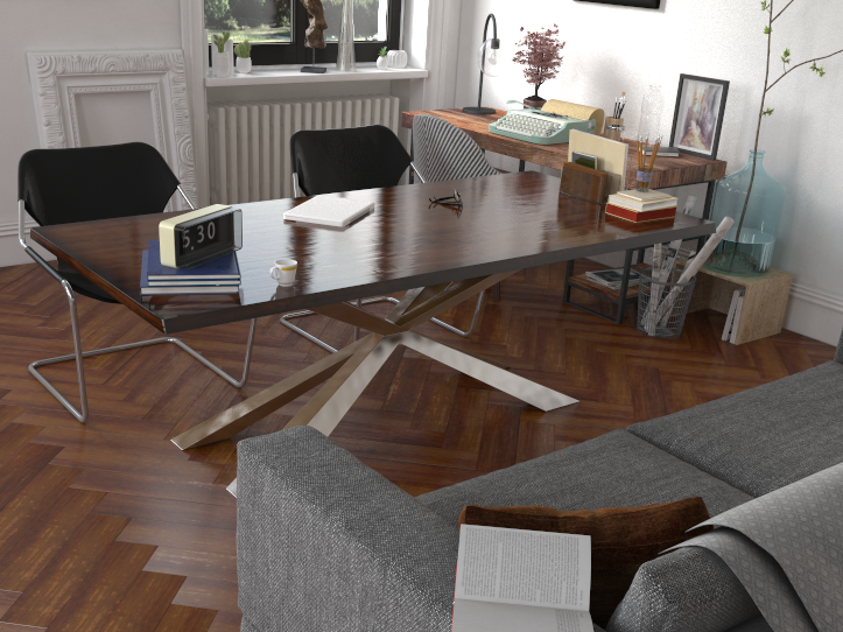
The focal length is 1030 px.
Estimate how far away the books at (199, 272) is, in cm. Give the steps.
Endpoints: (146, 260), (237, 259)
True size ≈ 25.8 cm
Apparent size = √((237 - 146)² + (260 - 259)²) = 91 px
Depth = focal length · true size / apparent size = 1030 · 25.8 / 91 = 292.0 cm
